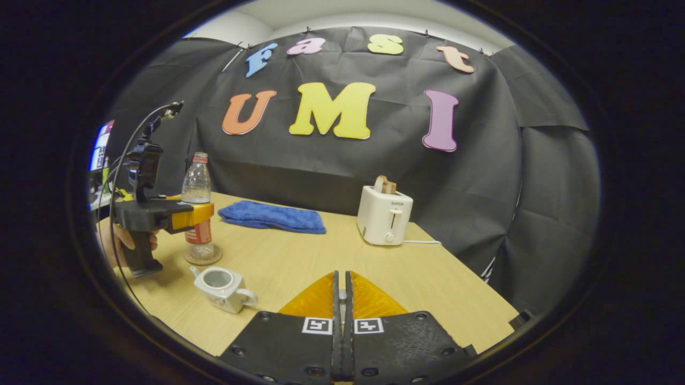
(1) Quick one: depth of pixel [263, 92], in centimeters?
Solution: Approximately 62.0 centimeters.
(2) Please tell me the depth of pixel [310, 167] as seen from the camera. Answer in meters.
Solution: It's roughly 0.655 meters from the lens.
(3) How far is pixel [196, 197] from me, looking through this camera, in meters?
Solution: Around 0.217 meters.
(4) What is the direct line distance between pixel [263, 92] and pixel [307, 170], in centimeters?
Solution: Straight line: 53.5 centimeters.
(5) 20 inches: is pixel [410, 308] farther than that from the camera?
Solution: no
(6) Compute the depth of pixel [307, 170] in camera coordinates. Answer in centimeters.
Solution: Looks like 65.9 centimeters.
